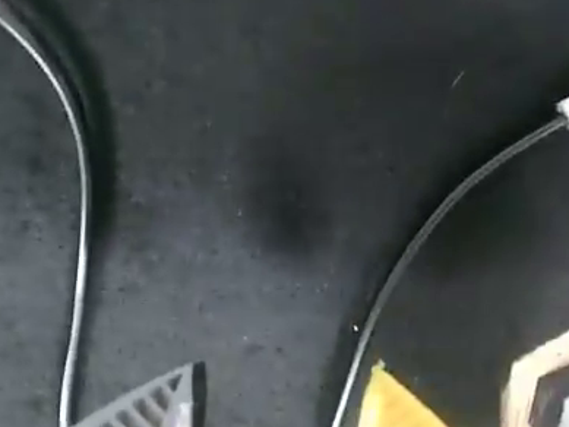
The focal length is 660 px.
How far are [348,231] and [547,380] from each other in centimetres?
6.8

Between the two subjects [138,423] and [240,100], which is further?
[240,100]

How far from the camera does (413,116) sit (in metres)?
0.138

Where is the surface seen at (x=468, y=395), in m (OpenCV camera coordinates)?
(0.047, 0.047, 0.171)

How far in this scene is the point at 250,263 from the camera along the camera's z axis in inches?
5.91

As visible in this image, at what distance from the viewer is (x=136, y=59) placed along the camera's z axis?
12.9 cm

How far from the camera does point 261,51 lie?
130 millimetres

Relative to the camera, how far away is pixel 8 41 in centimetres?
12.6

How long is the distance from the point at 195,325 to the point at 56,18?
0.073m

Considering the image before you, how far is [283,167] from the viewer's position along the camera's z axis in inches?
5.54

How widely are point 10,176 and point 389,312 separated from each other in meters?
0.090

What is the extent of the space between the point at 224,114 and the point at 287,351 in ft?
0.200

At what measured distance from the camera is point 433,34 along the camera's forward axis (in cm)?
13.2

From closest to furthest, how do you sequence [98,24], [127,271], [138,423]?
[138,423], [98,24], [127,271]

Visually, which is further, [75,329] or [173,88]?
[75,329]

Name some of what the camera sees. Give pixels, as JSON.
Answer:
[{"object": "thin black cable", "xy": [363, 345]}]

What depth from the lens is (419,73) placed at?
0.135 meters

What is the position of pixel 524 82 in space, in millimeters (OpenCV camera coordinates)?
(49, -27, 137)
